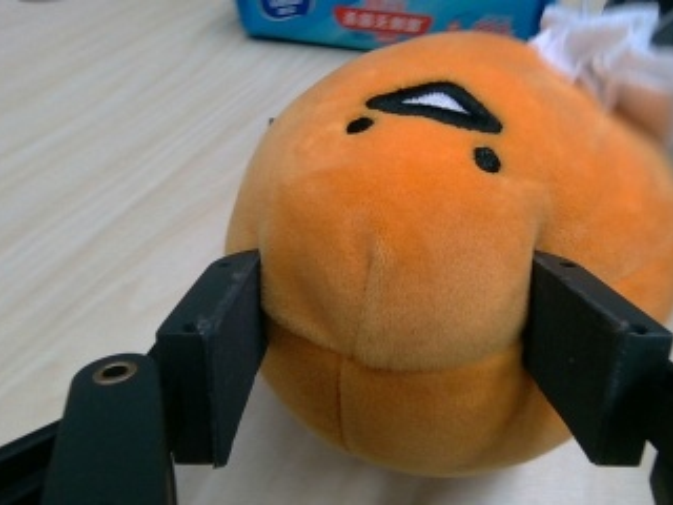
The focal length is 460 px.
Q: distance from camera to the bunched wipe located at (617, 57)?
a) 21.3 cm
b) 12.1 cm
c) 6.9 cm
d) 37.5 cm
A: b)
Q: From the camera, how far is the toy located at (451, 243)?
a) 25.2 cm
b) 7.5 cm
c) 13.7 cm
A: b)
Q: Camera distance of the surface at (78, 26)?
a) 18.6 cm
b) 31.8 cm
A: b)
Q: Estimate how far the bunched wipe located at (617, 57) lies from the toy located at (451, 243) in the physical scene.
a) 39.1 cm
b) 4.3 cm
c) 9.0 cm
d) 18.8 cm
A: c)
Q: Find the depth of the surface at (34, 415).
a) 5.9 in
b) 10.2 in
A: a)
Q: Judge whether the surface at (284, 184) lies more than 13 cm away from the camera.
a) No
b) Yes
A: a)
